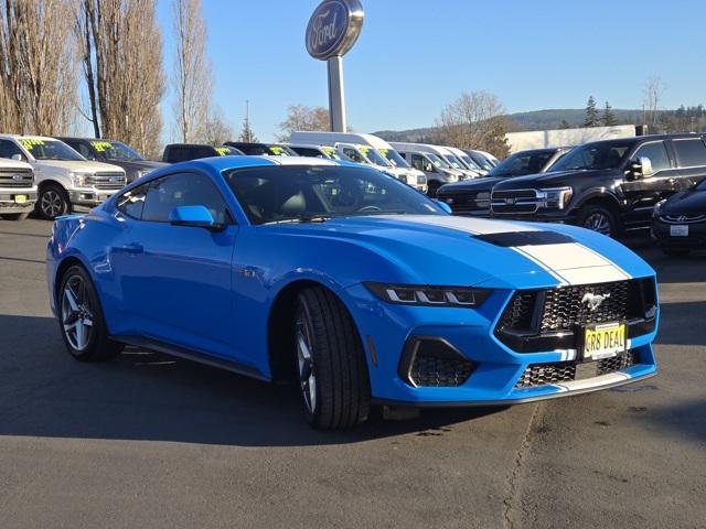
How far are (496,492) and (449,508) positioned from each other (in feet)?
0.89

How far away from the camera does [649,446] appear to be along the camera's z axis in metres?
4.14

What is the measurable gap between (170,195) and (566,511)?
3.50m

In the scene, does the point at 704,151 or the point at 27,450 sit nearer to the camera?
the point at 27,450

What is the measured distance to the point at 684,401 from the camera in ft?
16.0

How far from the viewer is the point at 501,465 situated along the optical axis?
391 centimetres

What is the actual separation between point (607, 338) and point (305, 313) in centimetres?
151

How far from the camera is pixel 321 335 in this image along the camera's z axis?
4168 mm

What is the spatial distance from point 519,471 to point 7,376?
3.74 meters

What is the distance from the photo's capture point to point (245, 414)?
15.8ft

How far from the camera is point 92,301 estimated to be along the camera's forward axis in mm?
6109

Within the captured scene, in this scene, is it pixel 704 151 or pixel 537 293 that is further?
pixel 704 151

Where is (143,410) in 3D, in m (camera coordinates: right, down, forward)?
(-1.23, 0.86, 4.98)

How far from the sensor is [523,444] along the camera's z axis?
13.8ft

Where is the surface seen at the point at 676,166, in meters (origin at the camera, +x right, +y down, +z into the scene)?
(5.17, -1.56, 13.53)

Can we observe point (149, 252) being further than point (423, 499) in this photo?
Yes

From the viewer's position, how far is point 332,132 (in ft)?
100

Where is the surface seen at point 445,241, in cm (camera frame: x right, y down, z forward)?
(46, -11, 426)

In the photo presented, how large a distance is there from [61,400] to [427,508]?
110 inches

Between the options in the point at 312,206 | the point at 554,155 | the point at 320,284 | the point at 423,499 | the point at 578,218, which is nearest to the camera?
the point at 423,499

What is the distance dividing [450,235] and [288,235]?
2.90ft

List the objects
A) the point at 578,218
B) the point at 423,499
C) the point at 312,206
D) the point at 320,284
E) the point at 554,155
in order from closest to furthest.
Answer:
1. the point at 423,499
2. the point at 320,284
3. the point at 312,206
4. the point at 578,218
5. the point at 554,155

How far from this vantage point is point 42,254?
13.5m
